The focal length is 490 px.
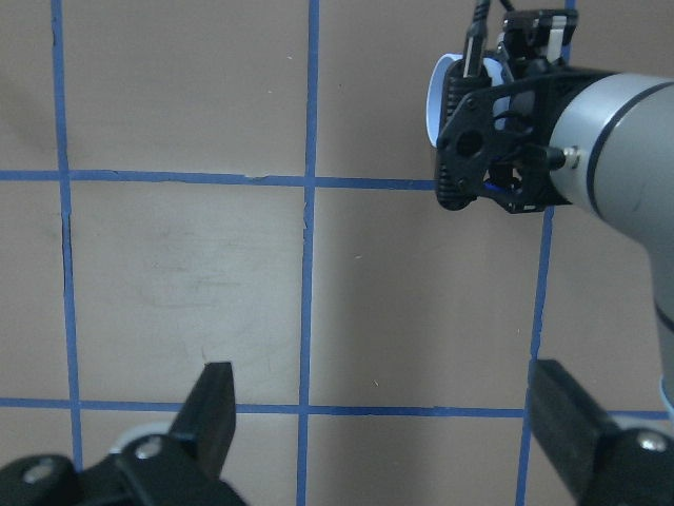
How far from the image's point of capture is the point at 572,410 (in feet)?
0.38

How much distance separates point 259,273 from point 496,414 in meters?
0.29

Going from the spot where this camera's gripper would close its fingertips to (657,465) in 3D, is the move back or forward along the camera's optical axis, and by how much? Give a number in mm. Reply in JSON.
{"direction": "back", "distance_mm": 68}

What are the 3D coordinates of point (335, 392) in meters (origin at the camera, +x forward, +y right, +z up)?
(0.511, -0.011, -0.146)

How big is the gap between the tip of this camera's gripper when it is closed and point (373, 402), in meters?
0.37

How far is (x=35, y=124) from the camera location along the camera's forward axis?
46.7 centimetres

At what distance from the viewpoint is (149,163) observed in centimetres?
47.4

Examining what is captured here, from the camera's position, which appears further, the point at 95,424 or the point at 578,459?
the point at 95,424

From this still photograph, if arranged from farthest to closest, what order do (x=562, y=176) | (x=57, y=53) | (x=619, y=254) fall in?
1. (x=619, y=254)
2. (x=57, y=53)
3. (x=562, y=176)

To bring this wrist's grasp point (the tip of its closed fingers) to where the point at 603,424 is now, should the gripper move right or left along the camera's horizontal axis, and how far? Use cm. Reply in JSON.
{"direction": "right", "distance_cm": 4.5}

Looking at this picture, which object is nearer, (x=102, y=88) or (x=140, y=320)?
(x=102, y=88)

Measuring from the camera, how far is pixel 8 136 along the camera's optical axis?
0.47 metres

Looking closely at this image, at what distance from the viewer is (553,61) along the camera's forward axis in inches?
11.67

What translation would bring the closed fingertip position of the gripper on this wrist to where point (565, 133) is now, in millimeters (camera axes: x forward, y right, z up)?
(98, 103, 100)

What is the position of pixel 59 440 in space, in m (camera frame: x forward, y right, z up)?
(0.515, -0.301, -0.198)

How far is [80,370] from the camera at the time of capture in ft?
1.65

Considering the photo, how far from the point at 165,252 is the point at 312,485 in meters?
0.29

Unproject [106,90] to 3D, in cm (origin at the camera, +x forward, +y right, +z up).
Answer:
(46.3, -22.5, 15.2)

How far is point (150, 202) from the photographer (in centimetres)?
47.9

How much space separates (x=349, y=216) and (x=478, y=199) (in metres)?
0.13

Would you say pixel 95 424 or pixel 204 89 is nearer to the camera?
pixel 204 89

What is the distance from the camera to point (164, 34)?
45.6 centimetres

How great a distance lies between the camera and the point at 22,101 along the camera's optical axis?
0.46m

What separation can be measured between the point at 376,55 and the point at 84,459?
0.51 m

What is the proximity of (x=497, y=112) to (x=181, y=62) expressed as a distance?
30.5 cm

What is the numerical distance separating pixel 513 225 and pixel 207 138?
30.8 centimetres

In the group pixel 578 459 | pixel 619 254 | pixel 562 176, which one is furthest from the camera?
pixel 619 254
